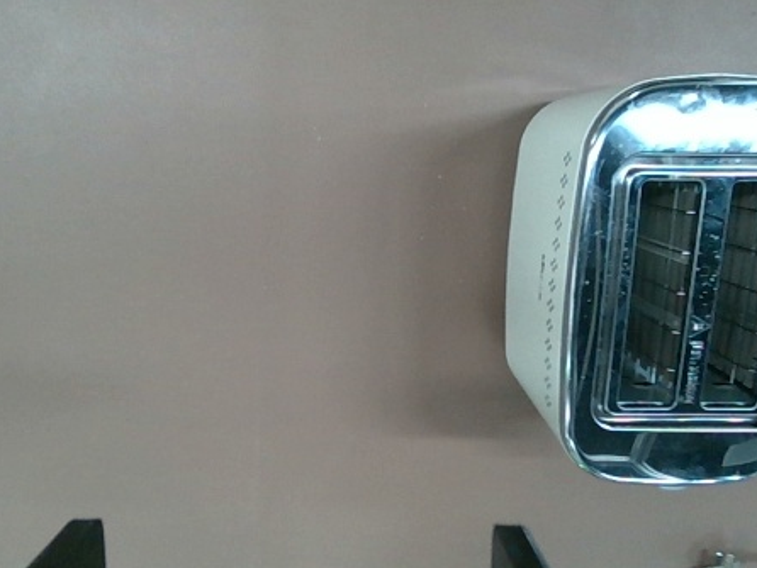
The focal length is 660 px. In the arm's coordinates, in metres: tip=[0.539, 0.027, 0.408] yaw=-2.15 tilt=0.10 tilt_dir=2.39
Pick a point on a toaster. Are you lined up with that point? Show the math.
Toaster: at (676, 199)
Spot straight below the gripper: (337, 268)
Error right in the image ≈ 0.209 m
Error up in the image ≈ 0.068 m
Image right, in the arm's axes = (cos(yaw), sin(yaw)) = (cos(-2.15), sin(-2.15)) = (-0.547, -0.837)
Image up, in the arm's axes = (-sin(yaw), cos(yaw)) = (0.837, -0.547)
Move = error right × image right + error up × image up = 0.209 × (-0.547, -0.837) + 0.068 × (0.837, -0.547) = (-0.057, -0.212) m
New position = tip + move = (0.539, 0.027) + (-0.057, -0.212) = (0.482, -0.185) m
Length of the move = √((-0.057)² + (-0.212)²) = 0.220 m
Lined up (within 0.02 m)? 0.220 ≥ 0.02, so no
